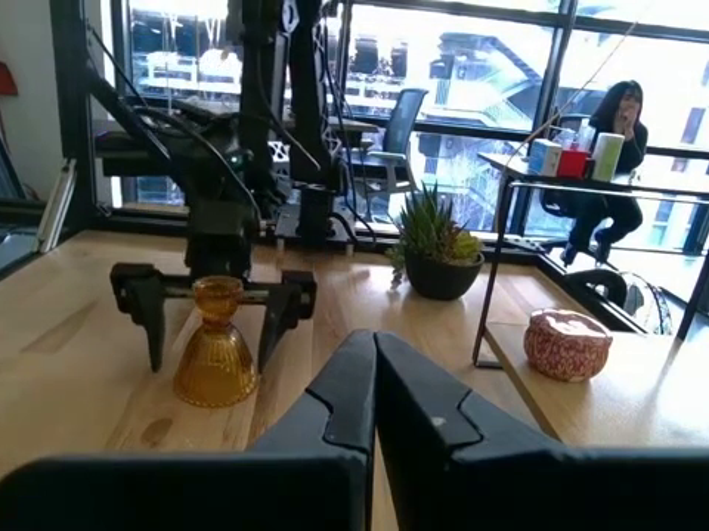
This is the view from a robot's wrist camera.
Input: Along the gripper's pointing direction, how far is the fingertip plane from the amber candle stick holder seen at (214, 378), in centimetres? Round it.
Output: 23
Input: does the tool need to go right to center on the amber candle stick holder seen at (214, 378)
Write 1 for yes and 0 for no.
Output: 0
